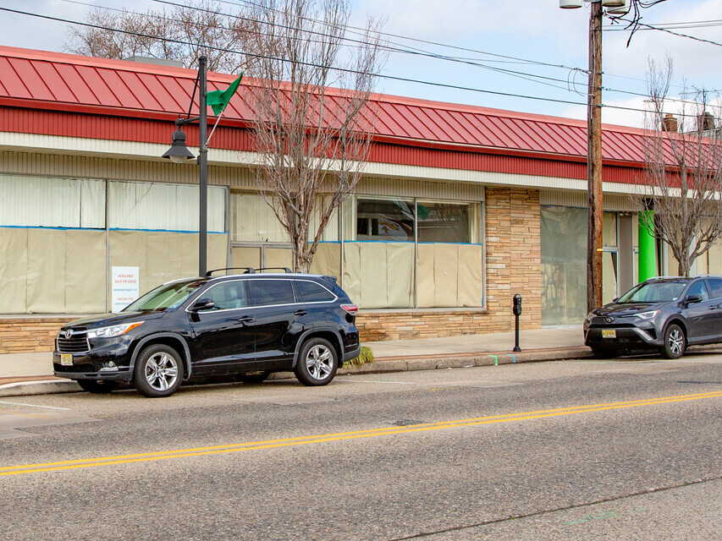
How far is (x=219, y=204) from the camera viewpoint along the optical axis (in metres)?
21.7

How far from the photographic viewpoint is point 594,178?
2354 centimetres

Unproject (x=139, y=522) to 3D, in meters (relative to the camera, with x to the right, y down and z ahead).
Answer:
(-1.38, 1.57, 6.93)

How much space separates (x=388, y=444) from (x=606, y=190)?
1873 cm

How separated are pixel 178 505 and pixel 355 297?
16.3m

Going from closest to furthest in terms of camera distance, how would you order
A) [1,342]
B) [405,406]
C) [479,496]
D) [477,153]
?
[479,496], [405,406], [1,342], [477,153]

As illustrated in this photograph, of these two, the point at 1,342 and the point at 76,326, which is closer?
the point at 76,326

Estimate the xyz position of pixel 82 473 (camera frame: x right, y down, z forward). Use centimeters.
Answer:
(-214, 156, 850)

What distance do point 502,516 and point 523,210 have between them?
65.6ft

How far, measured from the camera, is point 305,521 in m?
7.06

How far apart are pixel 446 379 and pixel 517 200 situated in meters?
10.2

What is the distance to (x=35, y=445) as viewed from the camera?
999 centimetres

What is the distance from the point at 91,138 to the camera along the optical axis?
19009 millimetres

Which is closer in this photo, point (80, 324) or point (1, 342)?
point (80, 324)

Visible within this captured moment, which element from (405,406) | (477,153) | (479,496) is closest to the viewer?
(479,496)

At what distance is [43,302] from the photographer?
19.4 metres

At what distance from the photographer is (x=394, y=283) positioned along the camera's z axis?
79.9 ft

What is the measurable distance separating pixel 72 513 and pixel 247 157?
13885 mm

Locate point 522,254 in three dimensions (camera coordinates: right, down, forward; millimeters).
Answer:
(3842, -412, 26828)

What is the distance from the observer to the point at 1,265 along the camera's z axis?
1895 cm

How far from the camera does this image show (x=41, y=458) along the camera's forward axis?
364 inches

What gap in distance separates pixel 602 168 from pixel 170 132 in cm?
1071

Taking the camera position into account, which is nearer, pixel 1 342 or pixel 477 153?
pixel 1 342
